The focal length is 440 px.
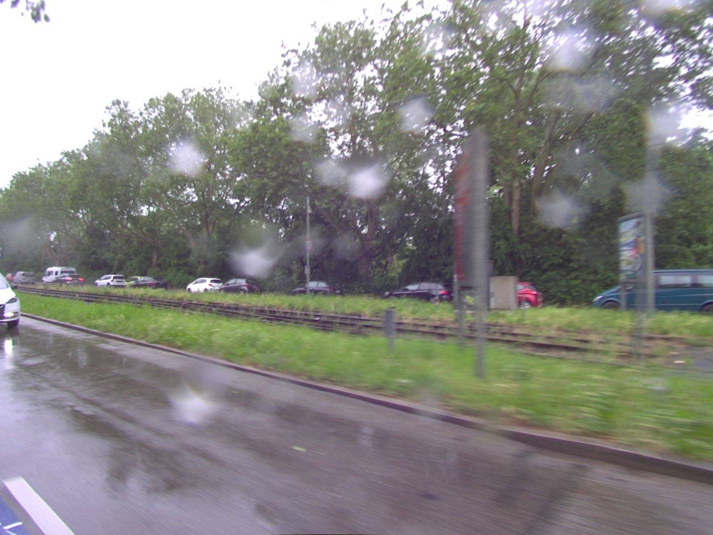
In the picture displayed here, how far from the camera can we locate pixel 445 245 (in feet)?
97.5

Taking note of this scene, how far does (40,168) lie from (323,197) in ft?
203

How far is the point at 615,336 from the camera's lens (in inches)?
480

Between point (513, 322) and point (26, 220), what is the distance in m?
73.7

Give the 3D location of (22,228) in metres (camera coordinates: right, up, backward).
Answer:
(-49.35, 5.59, -62.70)

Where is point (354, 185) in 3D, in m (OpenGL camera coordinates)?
(-0.16, 4.71, -26.25)

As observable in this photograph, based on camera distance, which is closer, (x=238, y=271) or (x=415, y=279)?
(x=415, y=279)

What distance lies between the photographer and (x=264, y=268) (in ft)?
131

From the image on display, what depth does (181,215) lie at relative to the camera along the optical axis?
1539 inches

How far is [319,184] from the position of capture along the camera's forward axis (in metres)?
26.6

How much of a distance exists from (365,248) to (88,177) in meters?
27.9

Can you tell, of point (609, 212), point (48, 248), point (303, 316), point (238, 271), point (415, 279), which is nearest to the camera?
point (303, 316)

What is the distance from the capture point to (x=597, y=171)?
22.9 metres

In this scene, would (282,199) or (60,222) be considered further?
(60,222)

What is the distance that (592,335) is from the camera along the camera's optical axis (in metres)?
12.5

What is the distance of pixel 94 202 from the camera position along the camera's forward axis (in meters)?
47.0

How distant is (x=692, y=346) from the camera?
11.1 metres

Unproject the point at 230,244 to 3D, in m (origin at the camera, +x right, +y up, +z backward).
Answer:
(-12.11, 2.12, -41.84)

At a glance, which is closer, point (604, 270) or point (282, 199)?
point (604, 270)

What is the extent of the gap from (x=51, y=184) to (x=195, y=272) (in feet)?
86.7

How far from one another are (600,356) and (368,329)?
23.4ft

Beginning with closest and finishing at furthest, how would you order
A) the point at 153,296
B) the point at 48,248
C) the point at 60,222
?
the point at 153,296 < the point at 60,222 < the point at 48,248

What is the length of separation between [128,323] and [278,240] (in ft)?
90.4
